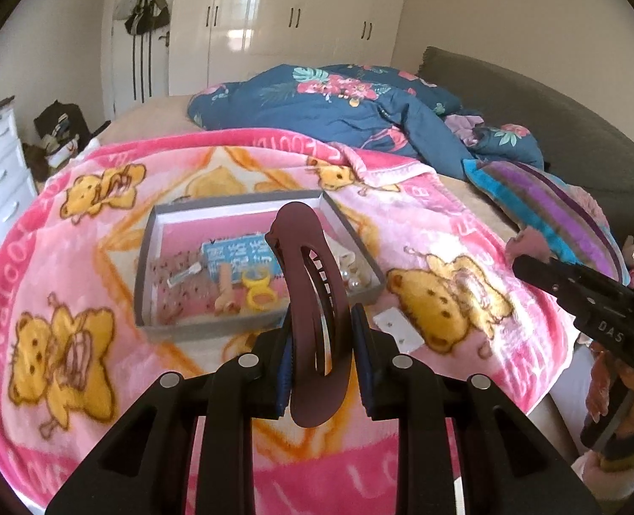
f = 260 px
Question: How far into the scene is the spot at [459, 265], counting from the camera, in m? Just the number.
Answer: 0.420

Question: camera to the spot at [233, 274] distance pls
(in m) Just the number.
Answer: 0.328

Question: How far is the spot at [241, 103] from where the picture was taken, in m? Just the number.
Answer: 0.632

